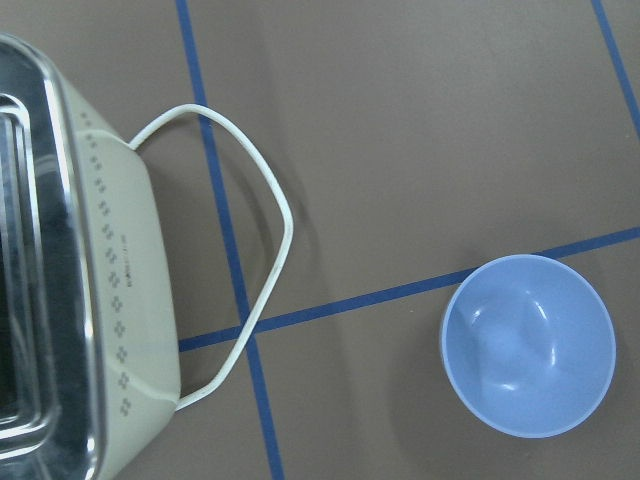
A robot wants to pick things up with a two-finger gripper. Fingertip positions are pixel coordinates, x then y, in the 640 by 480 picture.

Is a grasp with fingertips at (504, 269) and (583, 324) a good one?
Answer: No

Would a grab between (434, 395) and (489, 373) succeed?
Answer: Yes

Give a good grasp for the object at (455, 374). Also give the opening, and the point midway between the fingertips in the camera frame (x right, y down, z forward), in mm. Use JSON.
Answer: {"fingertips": [[498, 368], [501, 458]], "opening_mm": 69, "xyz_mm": [144, 136, 370]}

